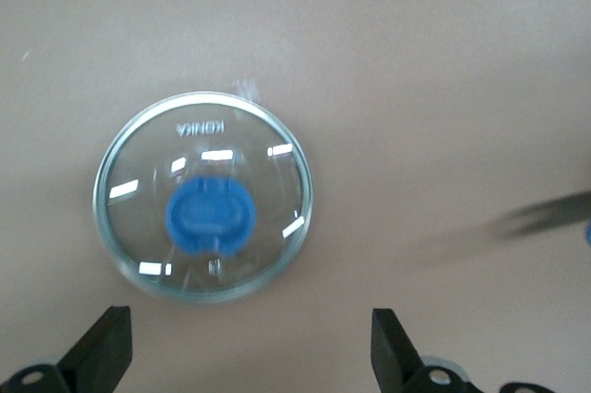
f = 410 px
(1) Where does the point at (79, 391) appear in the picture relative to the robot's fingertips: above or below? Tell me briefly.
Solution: In the picture, the point at (79, 391) is below the robot's fingertips.
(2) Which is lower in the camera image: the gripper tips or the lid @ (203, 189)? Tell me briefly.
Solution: In the camera image, the gripper tips appear lower than the lid @ (203, 189).
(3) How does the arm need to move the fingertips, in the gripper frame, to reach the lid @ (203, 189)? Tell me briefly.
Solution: The fingertips need to go 4.9 cm to the left, 2.8 cm up and 15.4 cm forward.
